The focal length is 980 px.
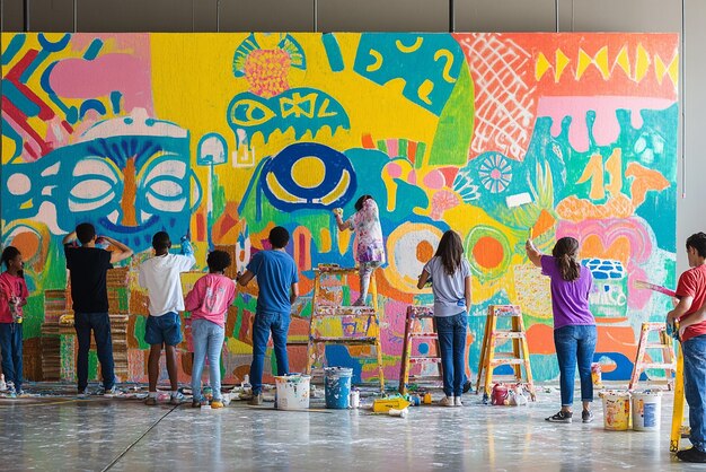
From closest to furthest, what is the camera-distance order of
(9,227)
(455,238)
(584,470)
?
(584,470) → (455,238) → (9,227)

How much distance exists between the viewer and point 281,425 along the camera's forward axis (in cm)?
803

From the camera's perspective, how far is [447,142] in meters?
11.2

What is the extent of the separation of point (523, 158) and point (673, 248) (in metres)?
1.99

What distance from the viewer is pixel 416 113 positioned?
440 inches

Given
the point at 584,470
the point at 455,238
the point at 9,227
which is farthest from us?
the point at 9,227

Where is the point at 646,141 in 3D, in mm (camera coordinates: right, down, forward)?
(3369, -1080, 11203)

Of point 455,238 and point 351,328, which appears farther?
point 351,328

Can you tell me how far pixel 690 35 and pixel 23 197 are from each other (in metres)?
8.07

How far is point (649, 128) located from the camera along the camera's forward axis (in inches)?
441

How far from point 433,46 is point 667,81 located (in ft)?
8.90

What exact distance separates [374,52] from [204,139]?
218cm

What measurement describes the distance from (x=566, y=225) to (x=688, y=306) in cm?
468

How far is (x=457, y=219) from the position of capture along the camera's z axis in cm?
1112

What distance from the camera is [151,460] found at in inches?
255

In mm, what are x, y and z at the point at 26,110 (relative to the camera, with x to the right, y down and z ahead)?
(-3737, -1439, 11180)

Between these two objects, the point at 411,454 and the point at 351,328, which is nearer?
the point at 411,454

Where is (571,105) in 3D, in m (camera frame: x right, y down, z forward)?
(2.50, -1.49, 11.18)

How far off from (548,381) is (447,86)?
3536mm

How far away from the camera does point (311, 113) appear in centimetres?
1114

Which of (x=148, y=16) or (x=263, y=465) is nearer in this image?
(x=263, y=465)

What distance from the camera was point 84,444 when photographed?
7.06 metres

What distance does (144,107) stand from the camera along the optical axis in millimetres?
11141
